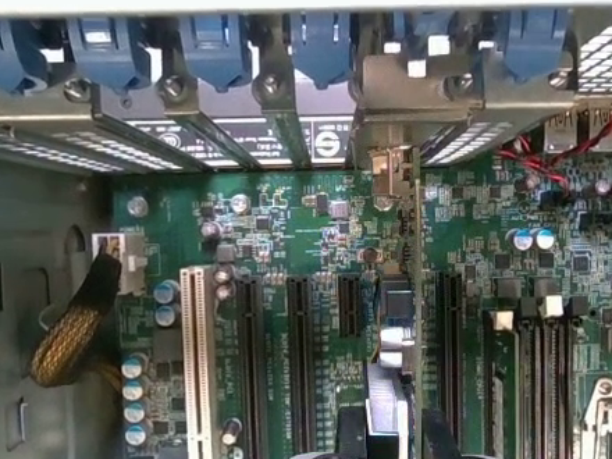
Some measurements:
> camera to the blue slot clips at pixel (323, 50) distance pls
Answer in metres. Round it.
0.10
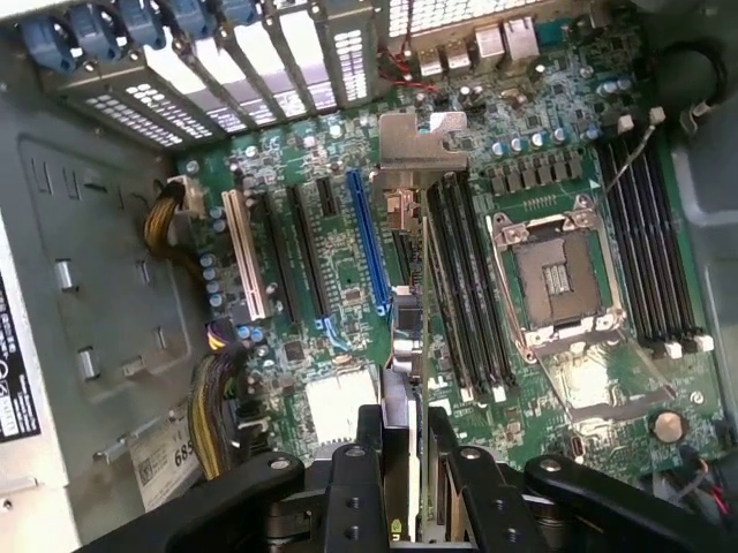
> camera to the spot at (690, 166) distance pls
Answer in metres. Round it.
0.29
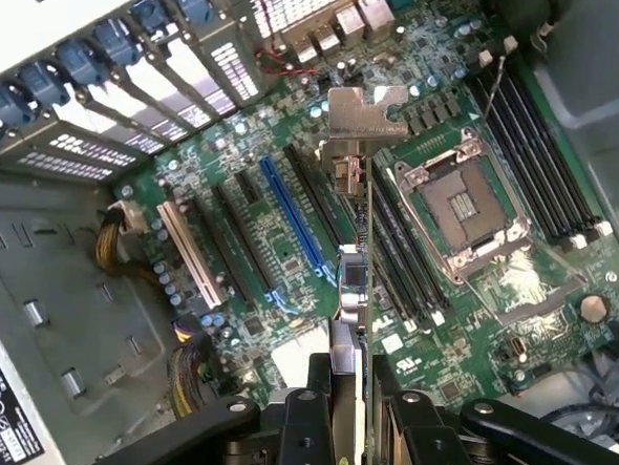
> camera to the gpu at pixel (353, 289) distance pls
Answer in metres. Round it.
0.14
